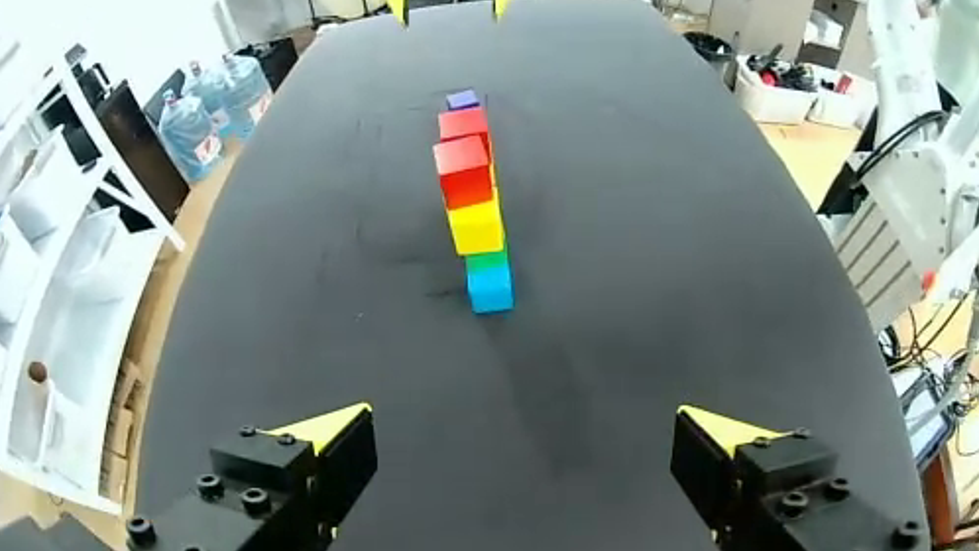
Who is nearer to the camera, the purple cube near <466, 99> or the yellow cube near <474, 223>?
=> The yellow cube sits closer.
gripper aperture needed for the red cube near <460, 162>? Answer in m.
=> Around 0.029 m across.
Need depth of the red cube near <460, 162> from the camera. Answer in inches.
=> Its depth is about 9.2 in.
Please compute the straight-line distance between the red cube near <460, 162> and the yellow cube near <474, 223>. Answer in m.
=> Estimated: 0.038 m.
